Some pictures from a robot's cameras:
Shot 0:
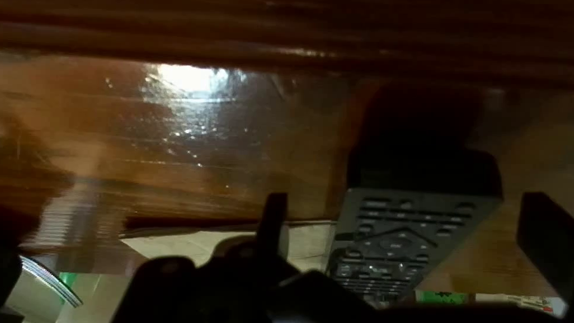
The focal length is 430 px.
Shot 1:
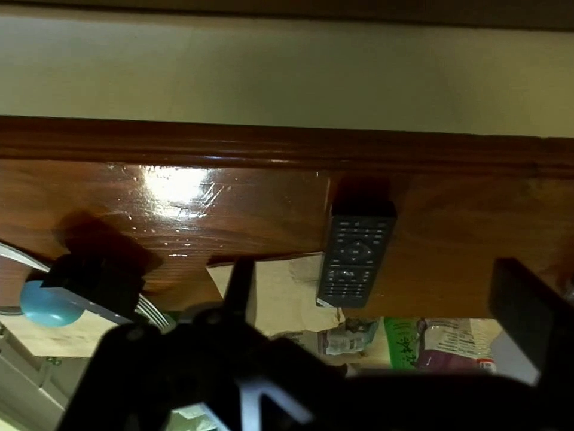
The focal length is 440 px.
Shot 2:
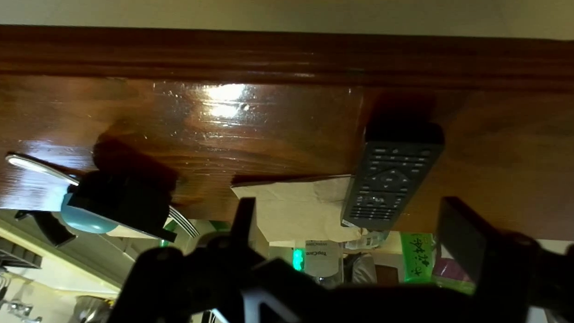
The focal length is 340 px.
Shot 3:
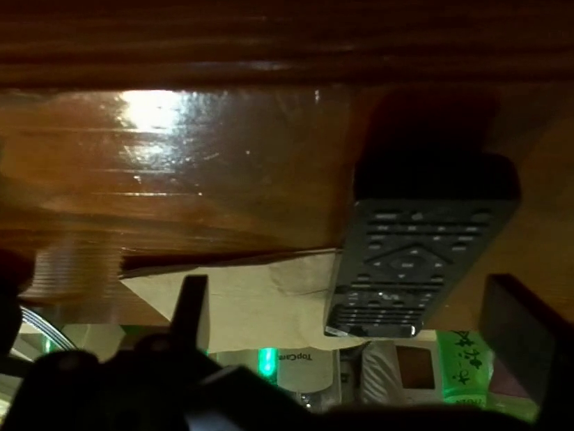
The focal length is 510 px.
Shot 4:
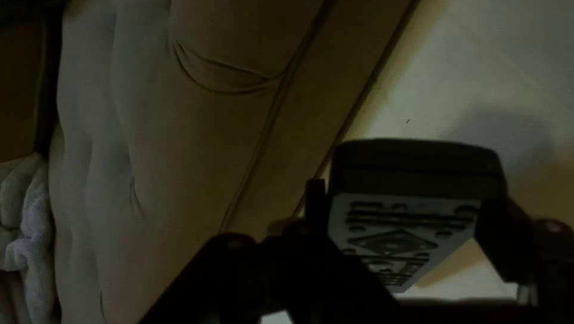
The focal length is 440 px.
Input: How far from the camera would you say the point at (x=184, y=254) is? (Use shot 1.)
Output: Around 45.0 cm
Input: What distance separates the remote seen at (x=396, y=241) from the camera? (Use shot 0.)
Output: Around 17.9 cm
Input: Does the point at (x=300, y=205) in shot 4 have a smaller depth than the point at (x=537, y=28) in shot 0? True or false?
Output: False
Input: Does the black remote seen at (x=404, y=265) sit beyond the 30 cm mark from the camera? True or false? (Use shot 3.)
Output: False
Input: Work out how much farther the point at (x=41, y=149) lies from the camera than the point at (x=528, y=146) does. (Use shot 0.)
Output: Around 3.3 cm
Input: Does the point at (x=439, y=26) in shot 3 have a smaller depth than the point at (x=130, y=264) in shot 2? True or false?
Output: True
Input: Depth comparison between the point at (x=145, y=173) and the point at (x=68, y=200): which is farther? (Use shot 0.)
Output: The point at (x=68, y=200)
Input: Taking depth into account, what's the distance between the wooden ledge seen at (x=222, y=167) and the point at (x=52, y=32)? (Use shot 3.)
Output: Around 7.6 cm
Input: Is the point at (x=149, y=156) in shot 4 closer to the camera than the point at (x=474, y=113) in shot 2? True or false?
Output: False
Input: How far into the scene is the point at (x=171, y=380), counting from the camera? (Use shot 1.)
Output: Around 11.2 cm
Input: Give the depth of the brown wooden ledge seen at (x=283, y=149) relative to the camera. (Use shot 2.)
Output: Around 29.6 cm
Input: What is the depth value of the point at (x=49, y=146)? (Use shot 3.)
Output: Around 18.9 cm
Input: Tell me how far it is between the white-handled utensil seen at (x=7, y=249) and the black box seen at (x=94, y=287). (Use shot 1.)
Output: Around 10.0 cm
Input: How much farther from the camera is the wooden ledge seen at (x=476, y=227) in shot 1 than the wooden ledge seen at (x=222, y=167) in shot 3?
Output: 20.6 cm
